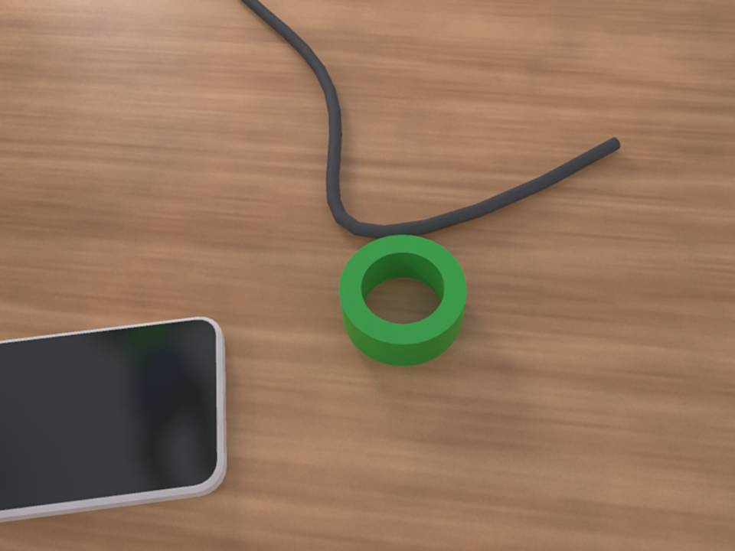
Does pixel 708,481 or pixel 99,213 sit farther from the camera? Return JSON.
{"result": "pixel 99,213"}
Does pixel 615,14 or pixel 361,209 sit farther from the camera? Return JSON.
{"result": "pixel 615,14"}
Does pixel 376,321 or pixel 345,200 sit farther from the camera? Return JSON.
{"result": "pixel 345,200"}
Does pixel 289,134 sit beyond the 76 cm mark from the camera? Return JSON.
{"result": false}
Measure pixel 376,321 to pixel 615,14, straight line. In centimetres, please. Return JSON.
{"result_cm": 23.1}
